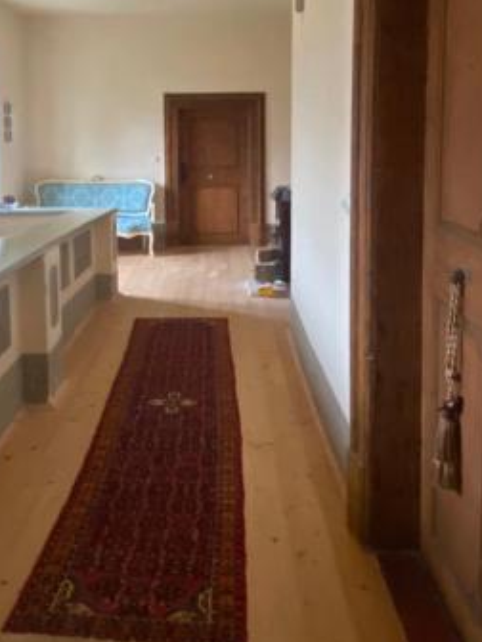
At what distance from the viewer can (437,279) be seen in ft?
6.14

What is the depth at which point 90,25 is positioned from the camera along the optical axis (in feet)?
23.0

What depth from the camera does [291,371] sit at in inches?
146

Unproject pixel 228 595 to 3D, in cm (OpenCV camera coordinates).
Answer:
(-5, 76, 206)

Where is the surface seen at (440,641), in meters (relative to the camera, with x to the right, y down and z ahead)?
(0.51, 0.79, 1.91)

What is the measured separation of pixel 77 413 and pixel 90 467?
0.52 metres

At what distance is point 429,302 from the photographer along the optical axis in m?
1.95

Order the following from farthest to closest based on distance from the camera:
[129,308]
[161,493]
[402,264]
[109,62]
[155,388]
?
1. [109,62]
2. [129,308]
3. [155,388]
4. [161,493]
5. [402,264]

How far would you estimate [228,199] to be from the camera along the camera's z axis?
7819 mm

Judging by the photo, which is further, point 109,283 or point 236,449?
point 109,283

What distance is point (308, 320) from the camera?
3.57 meters

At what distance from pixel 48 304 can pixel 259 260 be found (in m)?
3.21

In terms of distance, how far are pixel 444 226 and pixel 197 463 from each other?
1468mm

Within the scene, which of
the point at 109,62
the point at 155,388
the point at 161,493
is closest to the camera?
the point at 161,493

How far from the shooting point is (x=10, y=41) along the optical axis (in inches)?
258

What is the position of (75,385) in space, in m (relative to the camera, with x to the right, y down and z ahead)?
(-0.89, 0.31, 3.48)

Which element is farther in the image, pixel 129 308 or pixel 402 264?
pixel 129 308

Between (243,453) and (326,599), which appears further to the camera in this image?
(243,453)

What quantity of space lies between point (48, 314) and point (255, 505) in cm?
133

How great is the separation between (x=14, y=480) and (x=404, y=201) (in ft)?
5.94

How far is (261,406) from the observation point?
329cm

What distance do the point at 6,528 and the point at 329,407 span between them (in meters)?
1.34

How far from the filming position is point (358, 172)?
1.95 m
